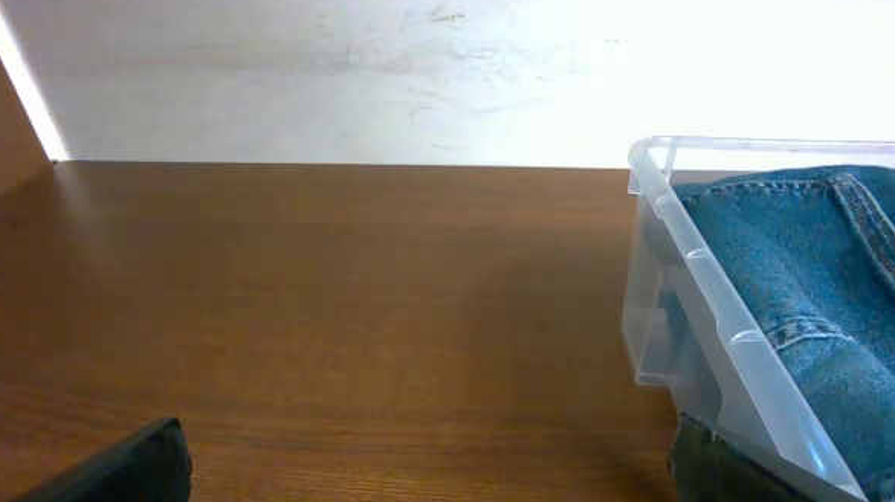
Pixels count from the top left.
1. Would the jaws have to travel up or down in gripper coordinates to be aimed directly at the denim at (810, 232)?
Down.
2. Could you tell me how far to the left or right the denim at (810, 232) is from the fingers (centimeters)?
Right by 20.8 cm.
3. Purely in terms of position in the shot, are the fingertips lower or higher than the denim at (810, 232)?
Lower.
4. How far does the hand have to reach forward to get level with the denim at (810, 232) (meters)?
About 0.182 m.
